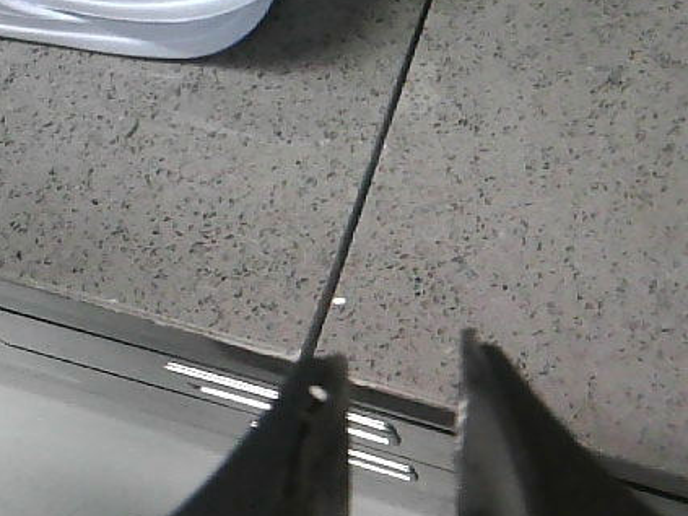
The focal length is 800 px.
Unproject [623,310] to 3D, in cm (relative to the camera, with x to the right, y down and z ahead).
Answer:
(9.9, 1.8, 28.3)

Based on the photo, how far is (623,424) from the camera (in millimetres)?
270

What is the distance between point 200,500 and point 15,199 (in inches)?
11.11

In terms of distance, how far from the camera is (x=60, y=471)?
1.189 meters

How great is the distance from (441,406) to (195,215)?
120 millimetres

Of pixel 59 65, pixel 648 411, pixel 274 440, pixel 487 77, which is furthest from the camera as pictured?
pixel 59 65

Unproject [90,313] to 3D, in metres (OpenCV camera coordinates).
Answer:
(-0.102, 0.022, 0.334)

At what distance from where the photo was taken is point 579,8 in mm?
330

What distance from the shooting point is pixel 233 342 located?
0.982ft

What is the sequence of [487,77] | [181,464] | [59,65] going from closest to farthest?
[487,77] → [59,65] → [181,464]

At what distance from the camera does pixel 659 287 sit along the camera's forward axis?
0.284 m

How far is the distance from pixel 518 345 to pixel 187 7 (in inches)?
6.74

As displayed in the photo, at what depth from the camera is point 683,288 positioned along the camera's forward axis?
0.928 ft

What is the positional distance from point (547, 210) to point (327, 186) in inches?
3.38

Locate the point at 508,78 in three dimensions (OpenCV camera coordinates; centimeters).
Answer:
(6.8, -7.4, 32.3)

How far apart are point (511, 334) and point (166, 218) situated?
140 mm

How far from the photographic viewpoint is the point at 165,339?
0.335m

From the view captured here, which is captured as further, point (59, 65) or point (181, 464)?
point (181, 464)

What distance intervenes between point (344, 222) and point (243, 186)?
0.145ft

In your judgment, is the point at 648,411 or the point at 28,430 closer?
the point at 648,411

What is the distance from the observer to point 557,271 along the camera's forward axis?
0.955 feet

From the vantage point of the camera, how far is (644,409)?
0.888 feet

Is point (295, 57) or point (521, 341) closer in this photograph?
point (521, 341)
